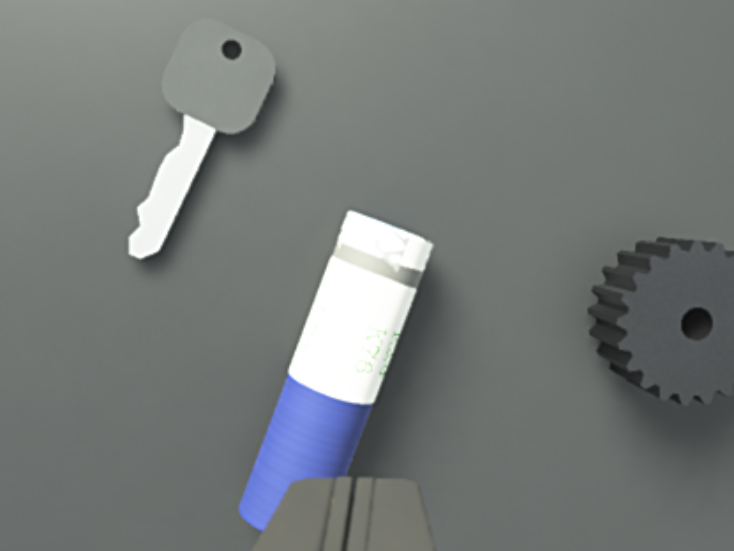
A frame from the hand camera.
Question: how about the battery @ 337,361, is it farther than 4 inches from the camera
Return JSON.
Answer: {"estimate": true}

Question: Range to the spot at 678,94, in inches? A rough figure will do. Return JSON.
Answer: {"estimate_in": 7}

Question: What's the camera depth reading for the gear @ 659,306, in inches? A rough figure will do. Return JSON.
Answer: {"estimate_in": 7}

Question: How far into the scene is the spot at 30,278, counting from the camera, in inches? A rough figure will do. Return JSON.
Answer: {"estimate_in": 7}

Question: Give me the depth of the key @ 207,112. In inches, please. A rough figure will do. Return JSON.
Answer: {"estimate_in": 7}

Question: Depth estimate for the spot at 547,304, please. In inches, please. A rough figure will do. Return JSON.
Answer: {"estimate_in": 7}

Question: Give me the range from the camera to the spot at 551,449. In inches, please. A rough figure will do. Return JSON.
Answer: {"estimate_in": 7}

